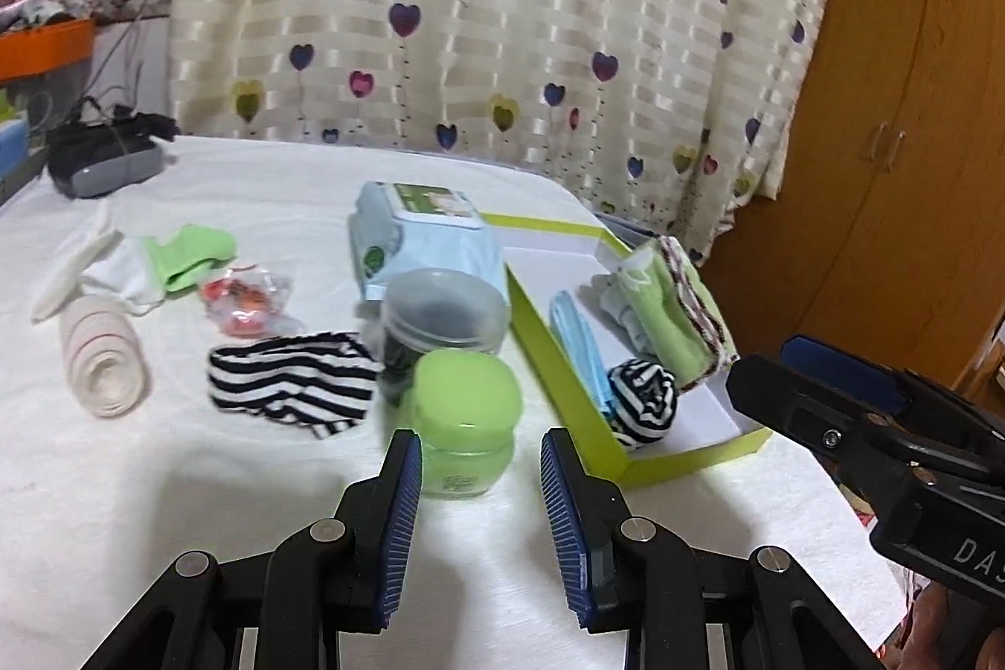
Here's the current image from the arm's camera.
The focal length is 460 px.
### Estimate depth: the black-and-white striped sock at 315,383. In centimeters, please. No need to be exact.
22

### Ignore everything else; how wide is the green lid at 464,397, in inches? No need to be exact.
2

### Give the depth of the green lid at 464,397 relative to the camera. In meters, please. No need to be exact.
0.19

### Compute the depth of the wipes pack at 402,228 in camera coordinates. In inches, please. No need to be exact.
11

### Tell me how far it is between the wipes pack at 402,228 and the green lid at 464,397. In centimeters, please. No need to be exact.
14

